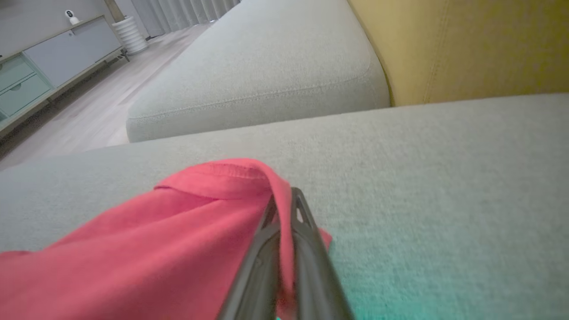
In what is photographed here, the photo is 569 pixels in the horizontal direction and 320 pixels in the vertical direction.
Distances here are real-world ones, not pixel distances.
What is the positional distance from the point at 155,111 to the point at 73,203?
0.925ft

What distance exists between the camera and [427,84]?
0.306 meters

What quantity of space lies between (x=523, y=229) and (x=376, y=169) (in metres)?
0.083

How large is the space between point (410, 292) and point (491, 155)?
0.118 metres

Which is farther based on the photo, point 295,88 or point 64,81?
point 64,81

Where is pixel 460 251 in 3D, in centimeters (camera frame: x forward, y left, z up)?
(10.7, -8.8, -3.6)

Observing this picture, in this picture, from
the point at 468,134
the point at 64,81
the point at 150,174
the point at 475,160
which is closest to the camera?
the point at 475,160

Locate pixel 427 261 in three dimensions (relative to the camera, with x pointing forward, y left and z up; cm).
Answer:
(10.7, -7.1, -4.1)

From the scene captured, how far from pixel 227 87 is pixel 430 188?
38.1 centimetres

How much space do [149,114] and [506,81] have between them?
587 mm

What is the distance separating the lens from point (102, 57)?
218.5 cm

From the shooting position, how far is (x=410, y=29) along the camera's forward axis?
11.74 inches

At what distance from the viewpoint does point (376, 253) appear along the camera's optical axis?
115 millimetres

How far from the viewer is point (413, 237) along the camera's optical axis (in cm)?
11.7

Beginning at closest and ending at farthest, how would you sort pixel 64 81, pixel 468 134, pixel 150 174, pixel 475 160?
pixel 475 160
pixel 468 134
pixel 150 174
pixel 64 81

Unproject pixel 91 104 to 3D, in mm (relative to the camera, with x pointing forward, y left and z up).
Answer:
(1710, 1560, 601)

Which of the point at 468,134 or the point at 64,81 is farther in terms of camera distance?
the point at 64,81

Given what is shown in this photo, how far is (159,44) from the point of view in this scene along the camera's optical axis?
107.89 inches

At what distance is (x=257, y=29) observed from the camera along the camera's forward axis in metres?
0.573

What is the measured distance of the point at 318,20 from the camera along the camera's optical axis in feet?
1.778

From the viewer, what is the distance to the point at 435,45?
270mm

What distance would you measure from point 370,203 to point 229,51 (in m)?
0.492
